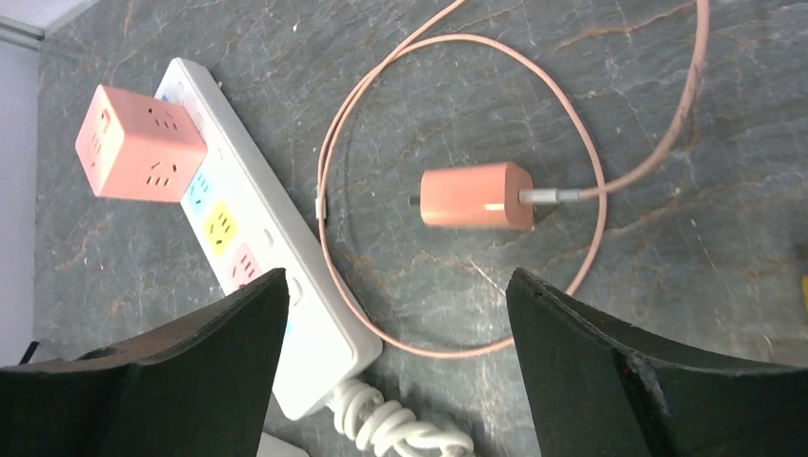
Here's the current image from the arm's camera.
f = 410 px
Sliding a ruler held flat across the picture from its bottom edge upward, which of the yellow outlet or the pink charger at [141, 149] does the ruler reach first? the yellow outlet
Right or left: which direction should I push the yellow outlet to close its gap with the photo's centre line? right
